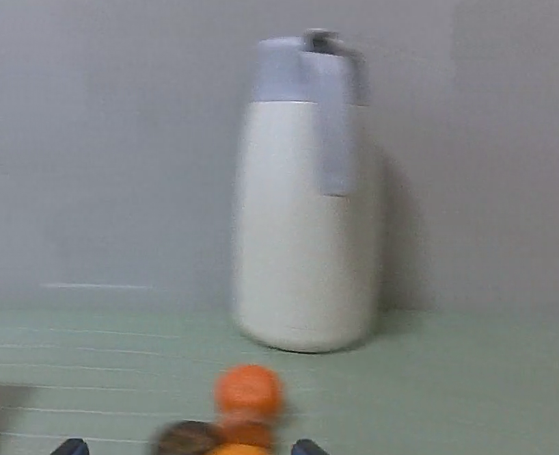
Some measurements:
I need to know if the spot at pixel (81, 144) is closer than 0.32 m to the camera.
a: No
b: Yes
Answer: a: No
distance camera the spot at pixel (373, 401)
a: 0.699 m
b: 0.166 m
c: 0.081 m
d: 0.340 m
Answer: d: 0.340 m
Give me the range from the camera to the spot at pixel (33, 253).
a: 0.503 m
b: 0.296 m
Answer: a: 0.503 m
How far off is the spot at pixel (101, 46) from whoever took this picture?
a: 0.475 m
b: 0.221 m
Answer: a: 0.475 m
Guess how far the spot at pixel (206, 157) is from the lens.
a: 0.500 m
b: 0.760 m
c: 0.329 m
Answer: a: 0.500 m
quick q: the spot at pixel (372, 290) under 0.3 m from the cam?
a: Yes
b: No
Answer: b: No
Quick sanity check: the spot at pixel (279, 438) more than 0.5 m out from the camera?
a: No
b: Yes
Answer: a: No
